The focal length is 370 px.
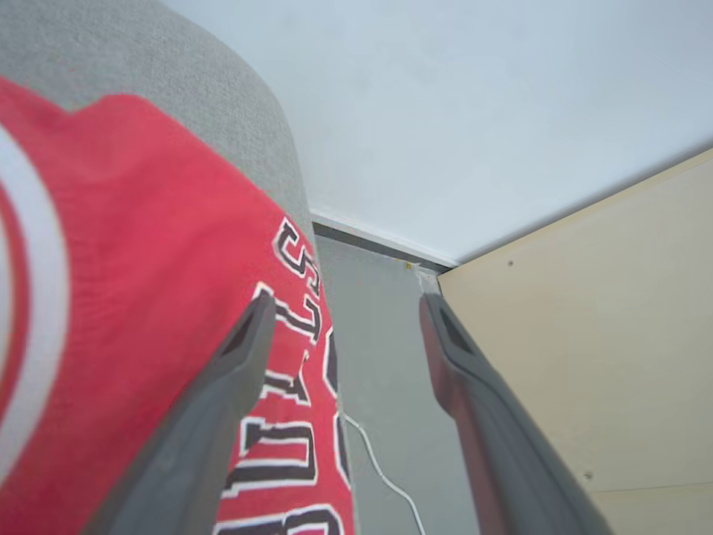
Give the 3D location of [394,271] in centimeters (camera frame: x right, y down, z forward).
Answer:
(9.3, 1.0, 90.6)

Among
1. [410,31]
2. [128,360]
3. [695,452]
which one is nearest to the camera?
[128,360]

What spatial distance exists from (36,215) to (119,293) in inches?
1.04

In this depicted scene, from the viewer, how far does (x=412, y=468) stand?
0.654 metres

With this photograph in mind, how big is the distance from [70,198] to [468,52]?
484 mm

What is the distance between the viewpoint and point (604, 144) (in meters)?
0.668

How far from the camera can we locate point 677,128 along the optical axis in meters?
0.658

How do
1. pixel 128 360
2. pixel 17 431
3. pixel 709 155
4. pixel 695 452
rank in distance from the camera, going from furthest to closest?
1. pixel 709 155
2. pixel 695 452
3. pixel 128 360
4. pixel 17 431

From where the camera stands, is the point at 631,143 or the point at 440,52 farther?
the point at 631,143

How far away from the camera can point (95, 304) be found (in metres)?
0.095

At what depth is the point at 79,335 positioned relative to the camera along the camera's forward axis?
0.090 meters

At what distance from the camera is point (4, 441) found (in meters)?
0.073

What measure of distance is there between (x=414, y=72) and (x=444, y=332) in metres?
0.455

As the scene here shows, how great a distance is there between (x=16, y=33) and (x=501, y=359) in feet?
3.075

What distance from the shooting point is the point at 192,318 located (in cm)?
11.8

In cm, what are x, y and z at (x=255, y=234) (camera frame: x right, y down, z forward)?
(-4.4, -1.4, 16.0)

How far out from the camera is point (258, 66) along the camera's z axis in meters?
0.414

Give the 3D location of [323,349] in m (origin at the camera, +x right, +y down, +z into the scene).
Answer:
(-0.017, 0.043, 0.187)

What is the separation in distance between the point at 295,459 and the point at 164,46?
0.267 m

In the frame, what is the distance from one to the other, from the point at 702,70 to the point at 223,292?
0.785 meters

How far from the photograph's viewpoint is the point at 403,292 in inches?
35.35

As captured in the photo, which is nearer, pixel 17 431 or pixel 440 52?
pixel 17 431

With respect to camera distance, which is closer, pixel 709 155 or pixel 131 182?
pixel 131 182
